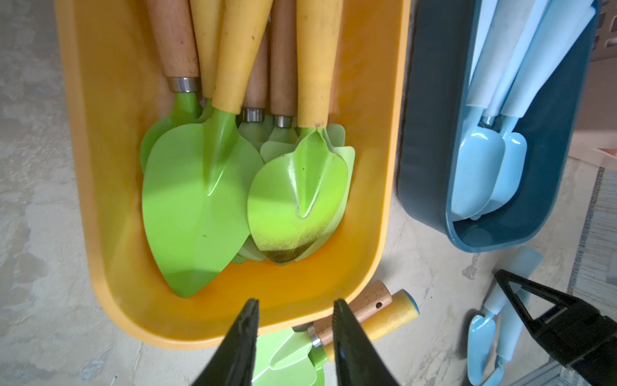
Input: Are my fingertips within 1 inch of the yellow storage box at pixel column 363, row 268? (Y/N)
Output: N
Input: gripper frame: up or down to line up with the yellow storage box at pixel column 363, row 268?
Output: down
